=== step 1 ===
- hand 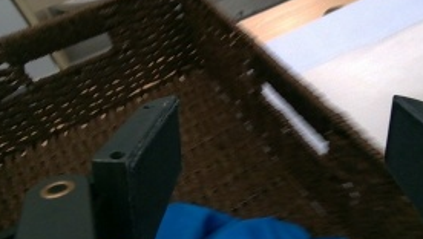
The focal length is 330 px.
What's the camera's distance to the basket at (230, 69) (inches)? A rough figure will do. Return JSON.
{"answer_in": 12}
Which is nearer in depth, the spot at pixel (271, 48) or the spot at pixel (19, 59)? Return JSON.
{"answer": "spot at pixel (19, 59)"}
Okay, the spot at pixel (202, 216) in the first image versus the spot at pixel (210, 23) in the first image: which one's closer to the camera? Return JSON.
{"answer": "spot at pixel (202, 216) in the first image"}
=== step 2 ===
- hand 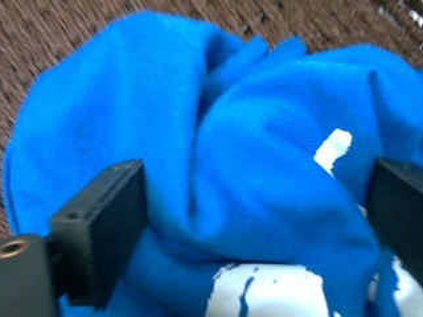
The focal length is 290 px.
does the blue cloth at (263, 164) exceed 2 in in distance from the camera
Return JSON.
{"answer": true}
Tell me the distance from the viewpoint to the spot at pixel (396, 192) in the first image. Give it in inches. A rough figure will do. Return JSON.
{"answer_in": 6}
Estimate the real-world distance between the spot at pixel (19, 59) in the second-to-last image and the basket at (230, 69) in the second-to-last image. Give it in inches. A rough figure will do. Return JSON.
{"answer_in": 7}
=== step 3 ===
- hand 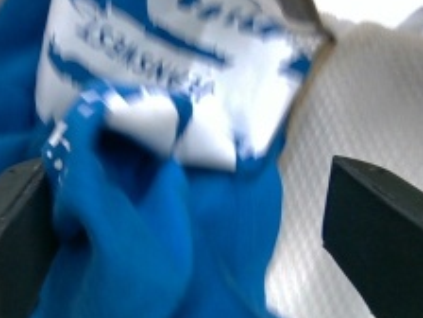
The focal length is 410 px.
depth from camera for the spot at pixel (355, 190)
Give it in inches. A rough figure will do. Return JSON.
{"answer_in": 4}
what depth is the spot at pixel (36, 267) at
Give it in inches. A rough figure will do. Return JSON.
{"answer_in": 3}
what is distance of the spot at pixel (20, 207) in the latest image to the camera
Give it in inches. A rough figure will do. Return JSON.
{"answer_in": 3}
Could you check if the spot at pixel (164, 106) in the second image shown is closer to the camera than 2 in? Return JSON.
{"answer": false}
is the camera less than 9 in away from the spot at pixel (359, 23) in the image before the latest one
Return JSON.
{"answer": true}
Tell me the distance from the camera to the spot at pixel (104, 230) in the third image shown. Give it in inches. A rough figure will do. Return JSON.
{"answer_in": 3}
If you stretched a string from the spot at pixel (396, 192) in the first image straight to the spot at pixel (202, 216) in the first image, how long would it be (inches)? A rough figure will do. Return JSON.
{"answer_in": 5}
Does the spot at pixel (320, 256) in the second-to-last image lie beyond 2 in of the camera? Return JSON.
{"answer": true}
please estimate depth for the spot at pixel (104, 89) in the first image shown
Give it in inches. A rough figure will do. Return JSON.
{"answer_in": 14}
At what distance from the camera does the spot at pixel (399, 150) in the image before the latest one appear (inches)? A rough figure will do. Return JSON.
{"answer_in": 3}
